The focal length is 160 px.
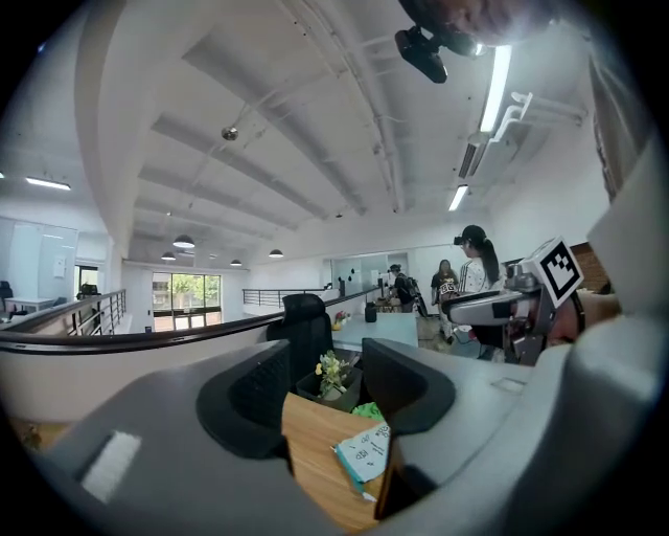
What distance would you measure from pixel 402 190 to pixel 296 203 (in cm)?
301.9

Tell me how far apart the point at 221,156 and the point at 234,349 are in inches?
138.17

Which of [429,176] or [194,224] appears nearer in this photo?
[429,176]

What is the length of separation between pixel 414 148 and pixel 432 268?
3574mm

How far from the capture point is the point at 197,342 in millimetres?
505

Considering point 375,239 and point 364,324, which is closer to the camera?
point 364,324

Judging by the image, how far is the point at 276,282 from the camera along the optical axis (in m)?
6.297

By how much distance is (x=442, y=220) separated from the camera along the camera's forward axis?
14.076 ft

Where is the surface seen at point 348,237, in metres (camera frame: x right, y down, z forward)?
(0.696, -1.019, 5.704)

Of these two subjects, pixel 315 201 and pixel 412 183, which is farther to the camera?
pixel 315 201

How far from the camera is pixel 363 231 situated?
551.6 cm

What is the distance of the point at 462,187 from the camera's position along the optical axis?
2459 mm

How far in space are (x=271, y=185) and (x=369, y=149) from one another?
8.092 feet

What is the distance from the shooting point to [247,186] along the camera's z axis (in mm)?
3619

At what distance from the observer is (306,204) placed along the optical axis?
4.862 meters

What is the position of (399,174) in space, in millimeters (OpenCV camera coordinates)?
(1502, -1938, 2937)

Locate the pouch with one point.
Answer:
(365, 454)

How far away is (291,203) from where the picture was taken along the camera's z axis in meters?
4.734
